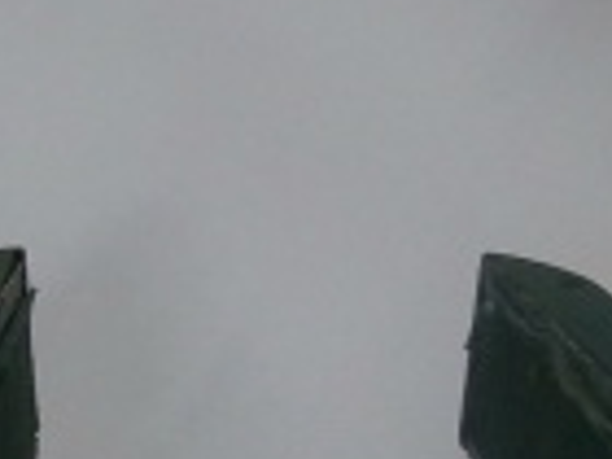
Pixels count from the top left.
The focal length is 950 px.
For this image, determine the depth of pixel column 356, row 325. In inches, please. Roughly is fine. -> Maybe 8in.
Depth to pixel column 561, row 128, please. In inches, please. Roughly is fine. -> 9in.
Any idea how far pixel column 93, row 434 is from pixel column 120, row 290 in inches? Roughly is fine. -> I get 1in.
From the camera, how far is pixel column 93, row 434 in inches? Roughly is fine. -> It's about 7in away.
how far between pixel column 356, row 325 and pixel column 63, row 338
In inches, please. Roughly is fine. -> They're about 2in apart.
